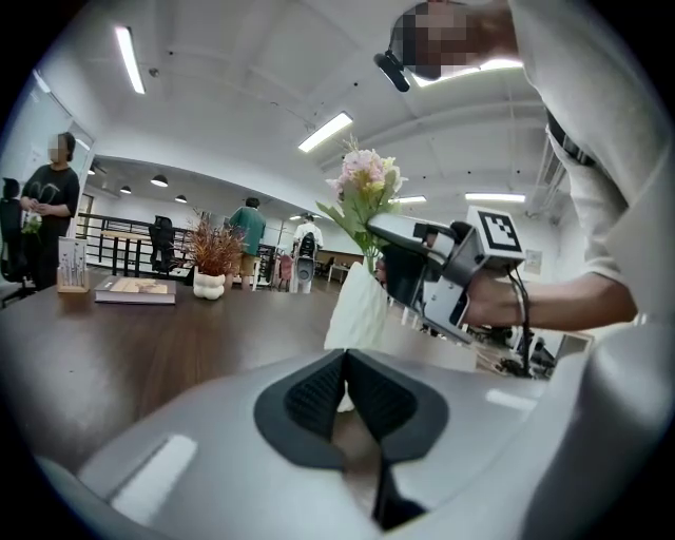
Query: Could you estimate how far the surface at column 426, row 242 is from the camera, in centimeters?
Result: 16.3 cm
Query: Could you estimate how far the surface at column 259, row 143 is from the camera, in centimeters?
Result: 277.2 cm
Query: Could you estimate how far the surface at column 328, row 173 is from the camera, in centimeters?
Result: 405.7 cm
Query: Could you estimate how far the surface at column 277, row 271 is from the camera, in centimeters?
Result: 367.5 cm
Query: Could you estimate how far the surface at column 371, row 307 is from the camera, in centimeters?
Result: 17.7 cm
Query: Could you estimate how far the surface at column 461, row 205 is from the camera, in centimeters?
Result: 349.0 cm
